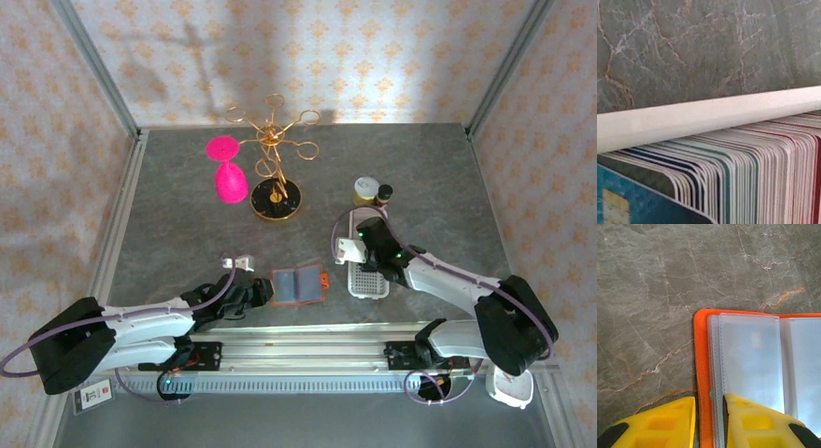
depth to the credit cards at pixel <805, 189>: 103 mm
distance between the white slotted tray at pixel <642, 131> and the spot at pixel <744, 220>: 33 mm
depth of the white slotted tray at pixel <642, 131>: 92 mm
